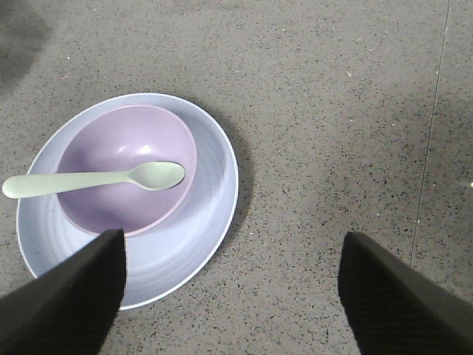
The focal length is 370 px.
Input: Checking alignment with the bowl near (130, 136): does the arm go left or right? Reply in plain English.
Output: The bowl near (130, 136)? left.
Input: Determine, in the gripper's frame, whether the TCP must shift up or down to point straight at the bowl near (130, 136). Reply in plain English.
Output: In gripper coordinates, the vertical direction toward the bowl near (130, 136) is down.
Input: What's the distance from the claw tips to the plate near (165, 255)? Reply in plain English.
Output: It measures 24.3 centimetres.
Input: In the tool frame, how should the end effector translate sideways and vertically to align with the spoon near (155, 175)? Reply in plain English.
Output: Shift 8.1 centimetres to the left and 7.3 centimetres down.
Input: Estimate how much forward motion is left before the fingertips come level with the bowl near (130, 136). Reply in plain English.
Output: The bowl near (130, 136) is 28.7 centimetres ahead.
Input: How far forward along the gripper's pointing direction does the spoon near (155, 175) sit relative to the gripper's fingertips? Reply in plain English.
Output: Approx. 24.6 centimetres.
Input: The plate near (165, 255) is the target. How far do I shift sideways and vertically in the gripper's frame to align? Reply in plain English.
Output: To center the plate near (165, 255) on the tool axis, the gripper moves 6.6 centimetres to the left and 13.3 centimetres down.
